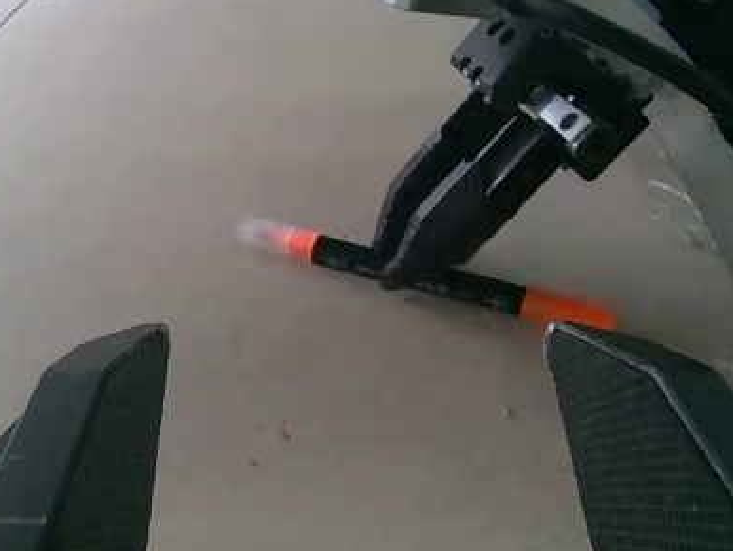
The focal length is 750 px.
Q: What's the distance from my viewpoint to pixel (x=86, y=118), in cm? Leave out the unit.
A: 34.5
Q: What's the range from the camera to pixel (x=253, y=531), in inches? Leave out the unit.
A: 7.3
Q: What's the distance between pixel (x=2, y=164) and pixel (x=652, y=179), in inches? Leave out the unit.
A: 11.1
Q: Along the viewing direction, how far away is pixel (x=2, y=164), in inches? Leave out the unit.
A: 12.2
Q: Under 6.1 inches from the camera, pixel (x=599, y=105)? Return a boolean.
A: False
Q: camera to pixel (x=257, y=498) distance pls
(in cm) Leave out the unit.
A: 19.3
